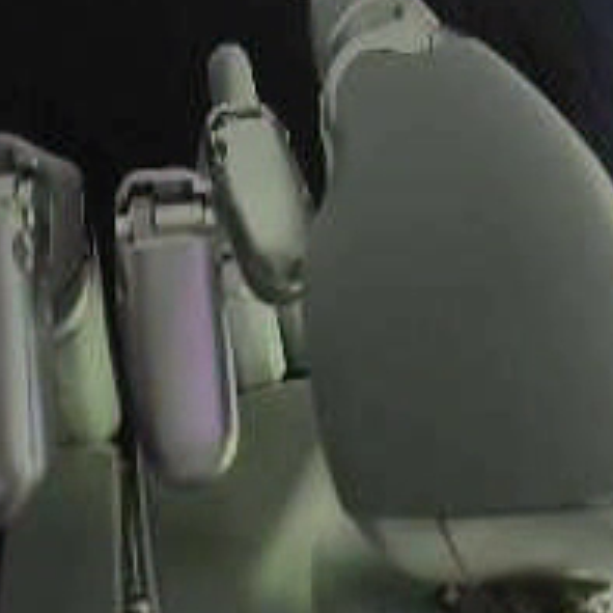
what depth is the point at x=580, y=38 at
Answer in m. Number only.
1.20
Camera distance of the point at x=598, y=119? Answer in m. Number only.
1.23
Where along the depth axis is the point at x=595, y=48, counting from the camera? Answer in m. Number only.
1.25
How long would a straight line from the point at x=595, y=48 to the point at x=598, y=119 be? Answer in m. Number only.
0.27
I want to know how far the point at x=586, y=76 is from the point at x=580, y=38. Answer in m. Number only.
0.13
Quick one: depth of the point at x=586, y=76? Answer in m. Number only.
1.20
